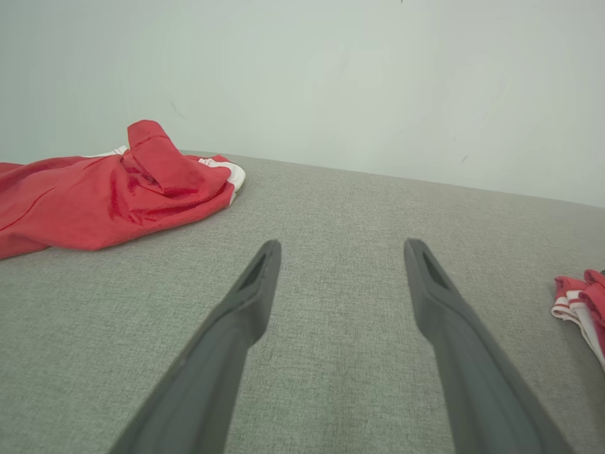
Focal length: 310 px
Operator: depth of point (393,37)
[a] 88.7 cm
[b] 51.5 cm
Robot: b
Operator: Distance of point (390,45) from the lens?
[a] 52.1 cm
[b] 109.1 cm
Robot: a
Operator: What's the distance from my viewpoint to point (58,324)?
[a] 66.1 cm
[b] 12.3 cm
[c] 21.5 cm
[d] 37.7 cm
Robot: c
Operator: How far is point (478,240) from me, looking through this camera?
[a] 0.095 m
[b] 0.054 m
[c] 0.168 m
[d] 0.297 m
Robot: d
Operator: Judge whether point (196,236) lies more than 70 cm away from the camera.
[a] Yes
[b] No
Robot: b
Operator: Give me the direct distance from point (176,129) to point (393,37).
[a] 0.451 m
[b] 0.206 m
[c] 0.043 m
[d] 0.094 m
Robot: a
